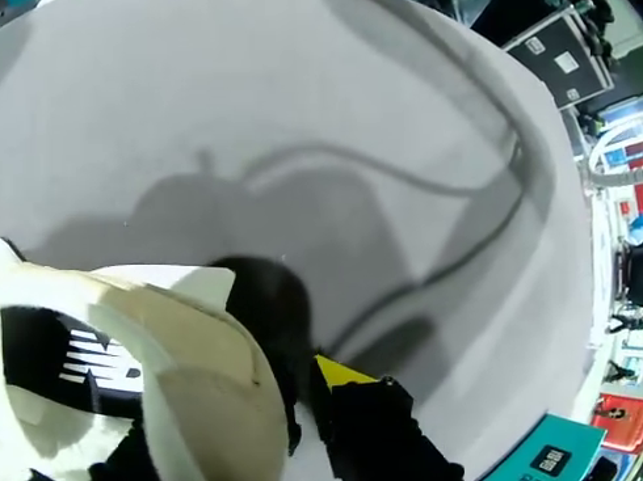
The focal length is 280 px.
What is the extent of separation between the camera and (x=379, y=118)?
18.7cm

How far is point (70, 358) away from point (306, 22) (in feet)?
0.887

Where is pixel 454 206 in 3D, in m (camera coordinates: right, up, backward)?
(0.107, 0.028, -0.204)

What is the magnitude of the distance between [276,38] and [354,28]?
0.082 m

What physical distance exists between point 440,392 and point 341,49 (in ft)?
0.929

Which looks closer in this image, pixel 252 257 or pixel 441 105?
pixel 252 257

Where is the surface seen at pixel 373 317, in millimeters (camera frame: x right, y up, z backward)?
(33, -47, -166)

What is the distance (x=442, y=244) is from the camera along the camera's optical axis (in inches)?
7.65

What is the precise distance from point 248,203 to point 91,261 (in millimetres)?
95

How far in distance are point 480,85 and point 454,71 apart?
0.166 ft

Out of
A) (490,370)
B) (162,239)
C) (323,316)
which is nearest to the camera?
(162,239)

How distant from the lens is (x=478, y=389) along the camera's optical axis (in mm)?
201

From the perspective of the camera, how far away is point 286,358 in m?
0.144

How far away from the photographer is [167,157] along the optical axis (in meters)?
0.133

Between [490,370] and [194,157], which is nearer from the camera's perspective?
[194,157]

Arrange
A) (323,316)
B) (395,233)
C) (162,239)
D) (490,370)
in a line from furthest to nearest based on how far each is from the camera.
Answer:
1. (490,370)
2. (395,233)
3. (323,316)
4. (162,239)

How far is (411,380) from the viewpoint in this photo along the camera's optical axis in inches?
6.81

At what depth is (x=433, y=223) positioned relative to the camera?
19.3cm

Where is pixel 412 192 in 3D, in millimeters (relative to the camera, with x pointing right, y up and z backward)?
(65, 35, -189)

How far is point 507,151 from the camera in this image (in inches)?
10.07

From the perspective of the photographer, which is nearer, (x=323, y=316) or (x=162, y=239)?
(x=162, y=239)

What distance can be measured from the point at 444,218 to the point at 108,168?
22.7 centimetres

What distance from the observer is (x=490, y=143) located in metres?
0.242
